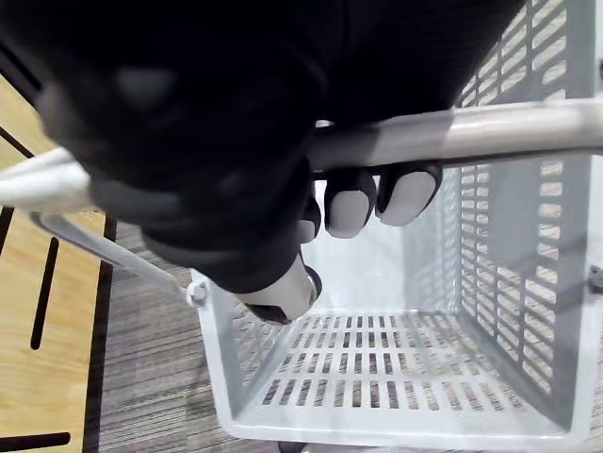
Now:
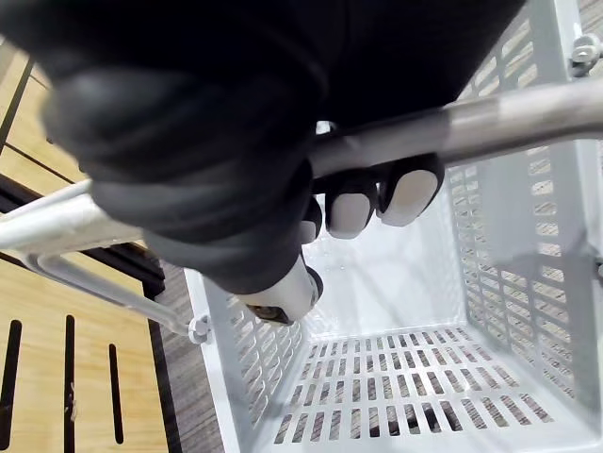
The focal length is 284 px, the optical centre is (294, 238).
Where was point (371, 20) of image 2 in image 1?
on the gripper
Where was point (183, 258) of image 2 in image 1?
on the gripper
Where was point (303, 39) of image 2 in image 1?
on the gripper
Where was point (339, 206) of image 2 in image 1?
on the gripper
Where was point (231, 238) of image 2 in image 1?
on the gripper
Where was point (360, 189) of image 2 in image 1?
on the gripper
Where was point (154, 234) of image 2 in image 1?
on the gripper
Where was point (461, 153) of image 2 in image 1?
on the gripper
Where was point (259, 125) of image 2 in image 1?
on the gripper
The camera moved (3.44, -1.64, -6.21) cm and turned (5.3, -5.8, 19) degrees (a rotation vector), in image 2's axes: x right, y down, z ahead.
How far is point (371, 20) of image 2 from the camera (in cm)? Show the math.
Same point in image 1: it moves with the camera, so can't triangulate
Depth by eye ~ 4.8 cm
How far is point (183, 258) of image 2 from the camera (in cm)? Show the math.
Same point in image 1: it moves with the camera, so can't triangulate
Depth by eye ~ 6.6 cm
